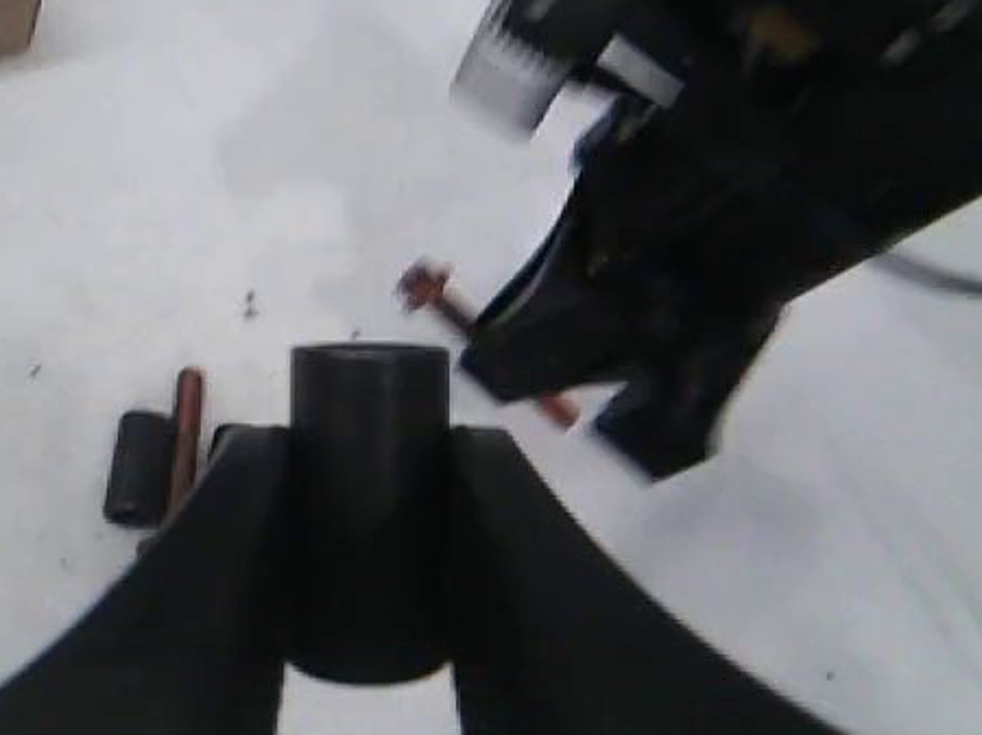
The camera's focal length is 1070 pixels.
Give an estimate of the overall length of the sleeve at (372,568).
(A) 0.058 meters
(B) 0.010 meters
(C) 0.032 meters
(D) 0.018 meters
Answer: C
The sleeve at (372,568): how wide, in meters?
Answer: 0.015 meters.
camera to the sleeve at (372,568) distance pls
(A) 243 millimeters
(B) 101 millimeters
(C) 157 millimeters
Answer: B
